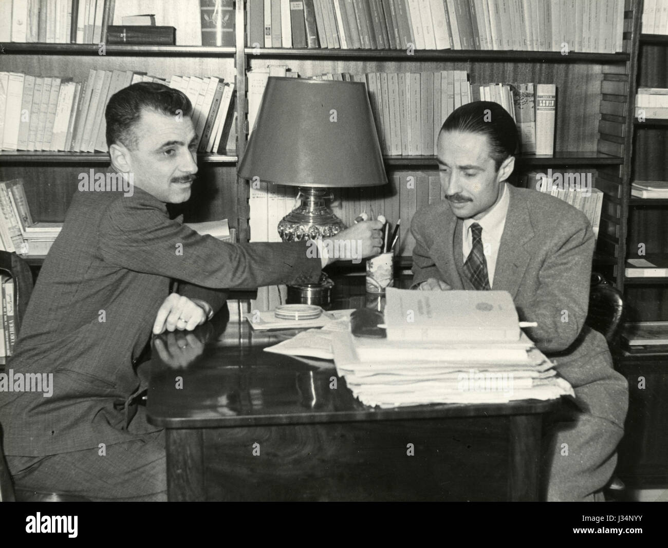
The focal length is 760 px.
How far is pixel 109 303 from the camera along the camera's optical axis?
1.71 meters

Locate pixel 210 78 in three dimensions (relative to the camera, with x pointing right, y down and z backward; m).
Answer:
(-0.41, -0.66, -2.56)

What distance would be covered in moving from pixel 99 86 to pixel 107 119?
0.77 m

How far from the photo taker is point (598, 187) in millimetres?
2863

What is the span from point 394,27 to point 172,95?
0.99 meters

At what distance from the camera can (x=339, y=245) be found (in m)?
1.94

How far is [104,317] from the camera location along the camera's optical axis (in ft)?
5.56

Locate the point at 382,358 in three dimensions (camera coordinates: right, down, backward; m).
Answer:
(0.08, 0.14, -1.24)

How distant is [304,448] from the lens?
125 centimetres

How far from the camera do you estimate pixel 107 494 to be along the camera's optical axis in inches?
60.9

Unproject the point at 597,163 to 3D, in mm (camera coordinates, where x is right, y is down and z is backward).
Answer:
(926, -390, -2682)

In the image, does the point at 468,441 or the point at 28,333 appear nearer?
the point at 468,441

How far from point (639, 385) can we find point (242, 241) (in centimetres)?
153

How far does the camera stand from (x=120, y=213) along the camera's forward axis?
5.55 feet

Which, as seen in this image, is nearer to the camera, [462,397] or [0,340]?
[462,397]

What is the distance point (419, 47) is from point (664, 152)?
43.3 inches

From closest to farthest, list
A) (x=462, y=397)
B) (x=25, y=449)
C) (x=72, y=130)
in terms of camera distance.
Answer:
(x=462, y=397)
(x=25, y=449)
(x=72, y=130)

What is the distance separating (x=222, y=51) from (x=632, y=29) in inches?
54.7

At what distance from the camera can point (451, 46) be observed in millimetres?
2605

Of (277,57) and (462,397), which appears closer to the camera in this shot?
(462,397)

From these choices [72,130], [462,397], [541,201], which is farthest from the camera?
[72,130]

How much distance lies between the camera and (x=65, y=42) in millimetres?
2518

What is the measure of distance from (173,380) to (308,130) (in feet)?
2.95
